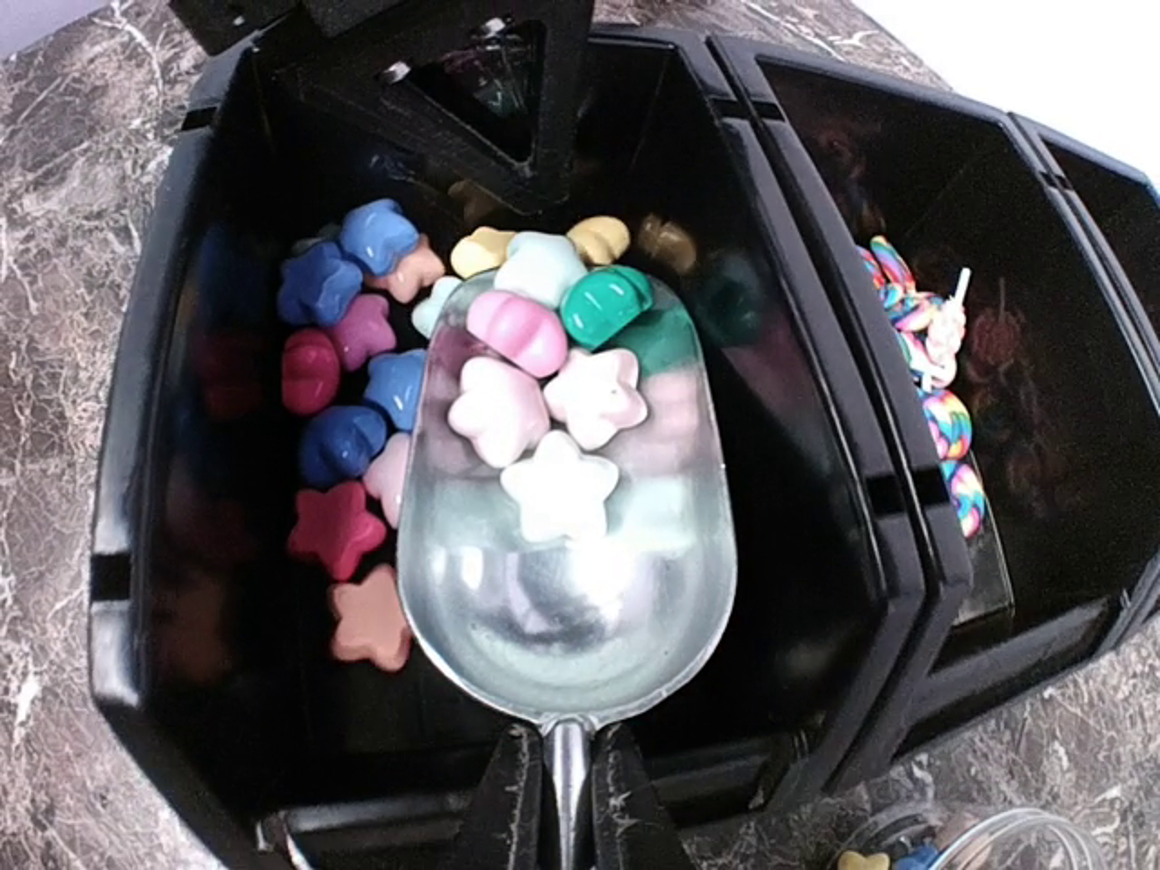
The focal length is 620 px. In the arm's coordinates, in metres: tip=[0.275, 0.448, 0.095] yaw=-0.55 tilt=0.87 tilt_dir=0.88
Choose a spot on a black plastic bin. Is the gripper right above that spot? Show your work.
Black plastic bin: at (272, 742)
Going straight down, the gripper lands at: (522, 725)
Gap right in the image ≈ -0.055 m
Gap up in the image ≈ -0.003 m
Image right, in the arm's axes = (cos(yaw), sin(yaw)) = (cos(-0.55), sin(-0.55)) = (0.853, -0.523)
Image up, in the arm's axes = (-sin(yaw), cos(yaw)) = (0.523, 0.853)
Move = gap right × image right + gap up × image up = -0.055 × (0.853, -0.523) + (-0.003) × (0.523, 0.853) = (-0.048, 0.026) m
New position = tip + move = (0.275, 0.448) + (-0.048, 0.026) = (0.227, 0.474) m
Length of the move = √((-0.048)² + 0.026²) = 0.055 m
Lined up (within 0.02 m)? 0.055 ≥ 0.02, so no
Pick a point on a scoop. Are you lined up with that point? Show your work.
Scoop: at (570, 635)
Going straight down, the gripper lands at: (522, 725)
Gap right in the image ≈ 0.000 m
Gap up in the image ≈ 0.020 m
Image right, in the arm's axes = (cos(yaw), sin(yaw)) = (cos(-0.55), sin(-0.55)) = (0.853, -0.523)
Image up, in the arm's axes = (-sin(yaw), cos(yaw)) = (0.523, 0.853)
Move = gap right × image right + gap up × image up = 0.000 × (0.853, -0.523) + 0.020 × (0.523, 0.853) = (0.010, 0.017) m
New position = tip + move = (0.275, 0.448) + (0.010, 0.017) = (0.285, 0.465) m
Length of the move = √(0.010² + 0.017²) = 0.01972 m
Lined up (within 0.02 m)? 0.01972 < 0.02, so yes
